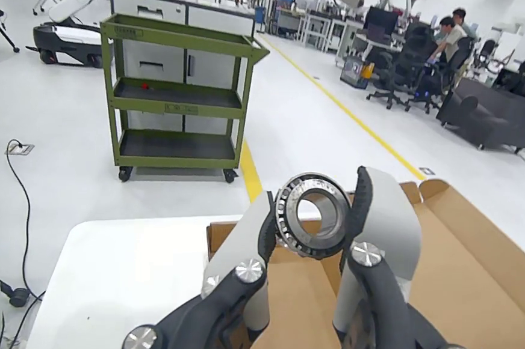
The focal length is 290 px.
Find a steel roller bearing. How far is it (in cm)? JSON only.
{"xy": [319, 190], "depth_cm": 12.3}
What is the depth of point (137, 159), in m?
1.462
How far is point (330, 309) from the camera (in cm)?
45.7
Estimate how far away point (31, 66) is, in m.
2.432
